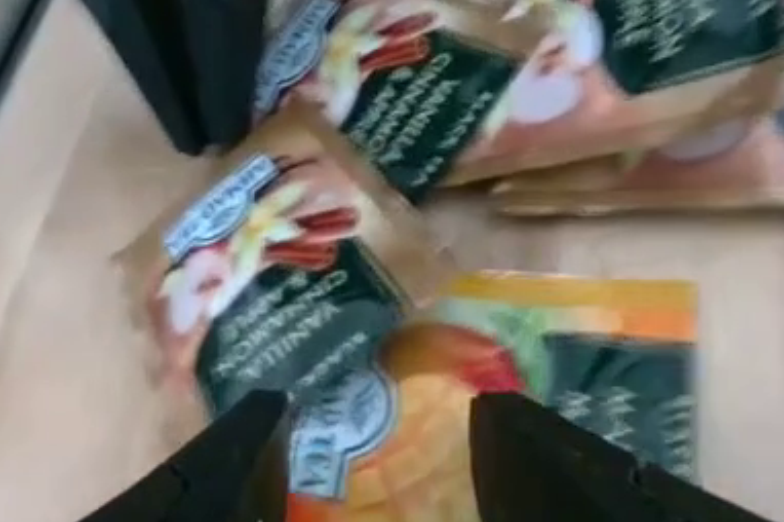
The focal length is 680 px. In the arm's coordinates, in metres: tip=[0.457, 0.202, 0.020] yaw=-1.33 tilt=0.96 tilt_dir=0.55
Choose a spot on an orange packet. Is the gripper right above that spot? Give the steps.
Orange packet: pixel (429, 455)
Going straight down, the gripper lands at: (398, 421)
Error right in the image ≈ 0.005 m
Error up in the image ≈ -0.006 m
Image right, in the arm's axes = (cos(yaw), sin(yaw)) = (cos(-1.33), sin(-1.33)) = (0.238, -0.971)
Image up, in the arm's axes = (-sin(yaw), cos(yaw)) = (0.971, 0.238)
Move = error right × image right + error up × image up = 0.005 × (0.238, -0.971) + (-0.006) × (0.971, 0.238) = (-0.005, -0.006) m
Goal = tip + move = (0.457, 0.202) + (-0.005, -0.006) = (0.452, 0.196) m
Distance to move = √((-0.005)² + (-0.006)²) = 0.008 m
Lined up (within 0.02 m)? 0.008 < 0.02, so yes
